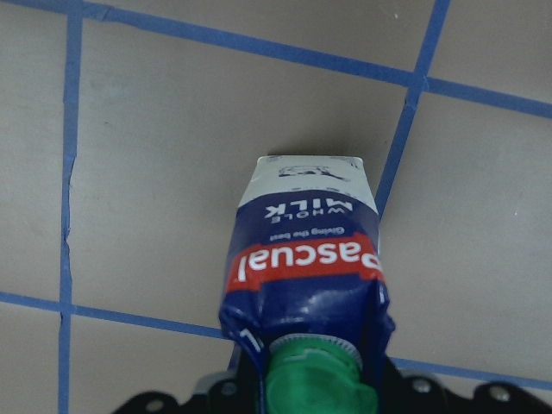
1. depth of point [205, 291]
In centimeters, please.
34.2 centimeters
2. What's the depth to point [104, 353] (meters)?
0.365 meters
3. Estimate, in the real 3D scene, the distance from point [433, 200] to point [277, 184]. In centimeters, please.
16.5 centimeters
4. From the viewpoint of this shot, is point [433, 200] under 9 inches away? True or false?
false
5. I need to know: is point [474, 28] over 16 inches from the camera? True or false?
false
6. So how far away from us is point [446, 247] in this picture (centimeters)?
32.7 centimeters
